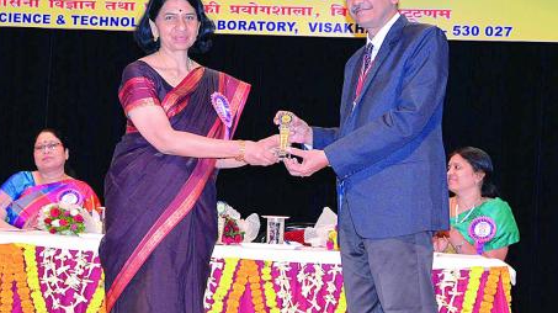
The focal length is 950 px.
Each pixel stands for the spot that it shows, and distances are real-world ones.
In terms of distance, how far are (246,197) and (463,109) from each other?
150 centimetres

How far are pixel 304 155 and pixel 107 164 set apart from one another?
3.70 metres

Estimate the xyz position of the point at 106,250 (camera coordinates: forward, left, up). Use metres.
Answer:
(2.56, 0.47, -0.26)

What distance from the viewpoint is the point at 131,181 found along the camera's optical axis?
8.30 feet

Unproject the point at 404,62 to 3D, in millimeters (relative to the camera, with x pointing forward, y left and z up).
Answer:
(2585, -340, 256)

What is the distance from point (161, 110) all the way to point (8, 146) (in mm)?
4078

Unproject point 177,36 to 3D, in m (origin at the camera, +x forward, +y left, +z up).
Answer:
(2.58, 0.28, 0.33)

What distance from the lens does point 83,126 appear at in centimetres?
621

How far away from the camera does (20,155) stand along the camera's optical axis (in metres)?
6.27

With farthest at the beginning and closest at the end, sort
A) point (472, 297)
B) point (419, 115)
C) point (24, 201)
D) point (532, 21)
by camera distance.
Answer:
1. point (532, 21)
2. point (24, 201)
3. point (472, 297)
4. point (419, 115)

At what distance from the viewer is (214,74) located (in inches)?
105

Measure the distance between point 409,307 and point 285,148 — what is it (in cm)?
57

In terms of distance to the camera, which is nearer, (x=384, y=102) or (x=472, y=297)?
(x=384, y=102)

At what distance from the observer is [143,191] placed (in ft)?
8.27

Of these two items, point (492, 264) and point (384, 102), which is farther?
point (492, 264)

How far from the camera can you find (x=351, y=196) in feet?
8.60

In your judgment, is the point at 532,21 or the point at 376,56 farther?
the point at 532,21

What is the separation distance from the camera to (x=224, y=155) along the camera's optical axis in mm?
2524

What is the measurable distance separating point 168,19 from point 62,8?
337 cm

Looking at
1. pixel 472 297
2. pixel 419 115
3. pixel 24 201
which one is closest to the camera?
pixel 419 115

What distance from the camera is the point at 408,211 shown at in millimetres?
2523

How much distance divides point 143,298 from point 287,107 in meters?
3.74

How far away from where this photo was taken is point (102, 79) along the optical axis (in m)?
6.19
